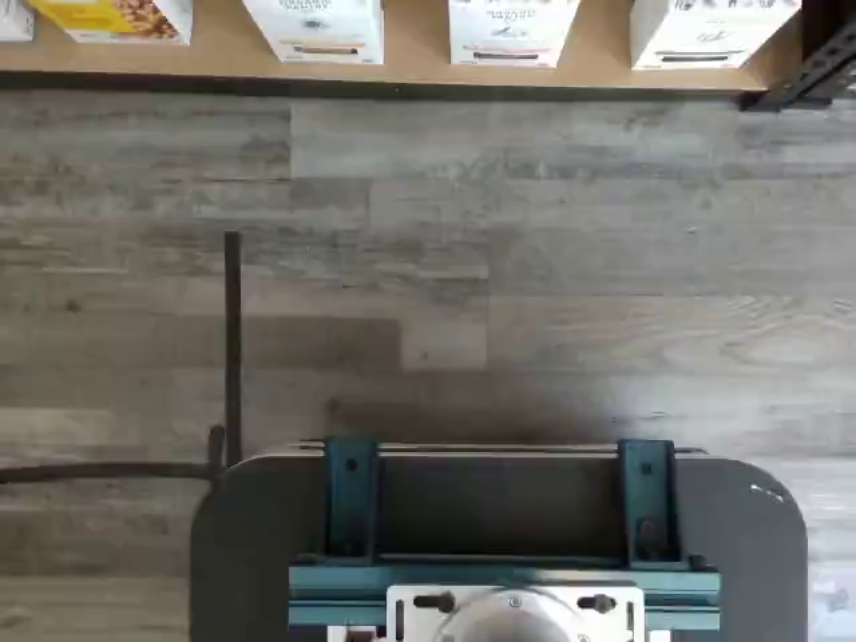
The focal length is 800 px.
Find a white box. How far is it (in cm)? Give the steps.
Location: (676, 34)
Opposite edges: (630, 34), (771, 34)
Span in the image = 771 - 630 = 141 px
Real span ≈ 14.5 cm
Distance from the camera = focal length · real span / span in the image = 800 · 14.5 / 141 = 82.3 cm
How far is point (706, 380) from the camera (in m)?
0.98
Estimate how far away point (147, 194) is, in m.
1.00
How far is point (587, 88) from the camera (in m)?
0.97
